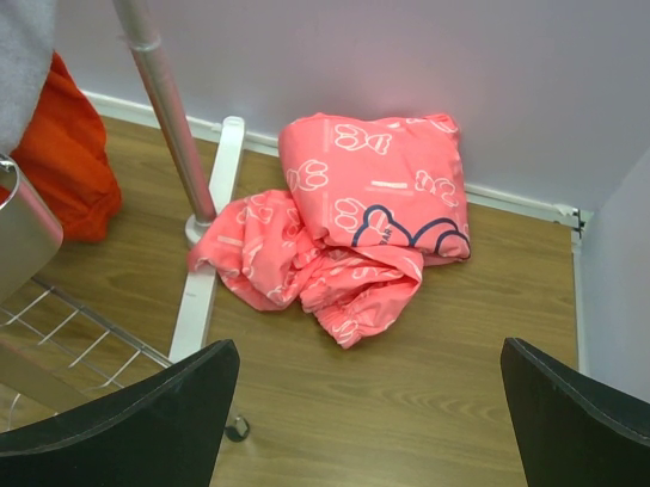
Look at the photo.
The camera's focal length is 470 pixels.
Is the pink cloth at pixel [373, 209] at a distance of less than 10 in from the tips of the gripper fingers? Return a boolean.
False

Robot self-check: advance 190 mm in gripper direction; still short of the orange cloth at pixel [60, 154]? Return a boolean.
True

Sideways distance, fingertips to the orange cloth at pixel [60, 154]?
0.288 m to the left

